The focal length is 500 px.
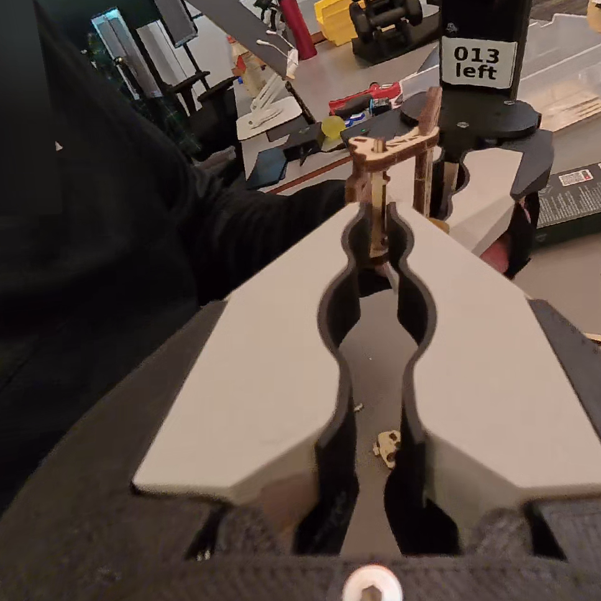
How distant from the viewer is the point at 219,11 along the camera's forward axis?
1107mm

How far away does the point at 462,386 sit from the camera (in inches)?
2.99

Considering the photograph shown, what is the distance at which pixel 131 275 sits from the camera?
0.365 m

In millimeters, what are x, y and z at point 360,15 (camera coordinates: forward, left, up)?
(1239, -166, 756)

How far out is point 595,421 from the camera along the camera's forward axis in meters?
0.068

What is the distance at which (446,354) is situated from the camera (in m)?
0.081

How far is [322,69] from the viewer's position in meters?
1.463

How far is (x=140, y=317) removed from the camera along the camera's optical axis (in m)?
0.369

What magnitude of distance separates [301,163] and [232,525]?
87.2 centimetres

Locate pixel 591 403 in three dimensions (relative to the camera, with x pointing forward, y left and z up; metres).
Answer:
(0.071, -0.044, -0.015)

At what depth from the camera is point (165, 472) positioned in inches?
2.79

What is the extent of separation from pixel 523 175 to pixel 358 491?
0.853 feet
